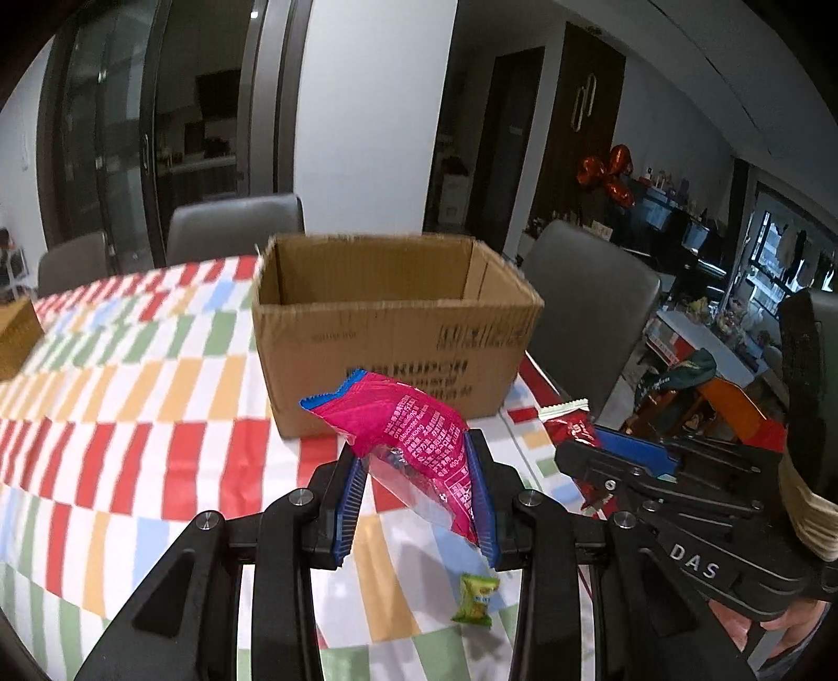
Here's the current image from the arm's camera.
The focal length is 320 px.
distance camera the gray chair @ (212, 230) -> Roughly 62.9 cm from the viewpoint.
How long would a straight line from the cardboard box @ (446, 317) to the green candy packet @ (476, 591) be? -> Close to 20.9 cm.
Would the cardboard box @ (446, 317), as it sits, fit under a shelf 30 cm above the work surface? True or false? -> true
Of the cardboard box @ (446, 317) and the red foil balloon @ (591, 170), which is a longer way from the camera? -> The red foil balloon is further away.
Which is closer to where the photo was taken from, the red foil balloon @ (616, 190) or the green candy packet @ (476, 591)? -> The green candy packet is nearer.
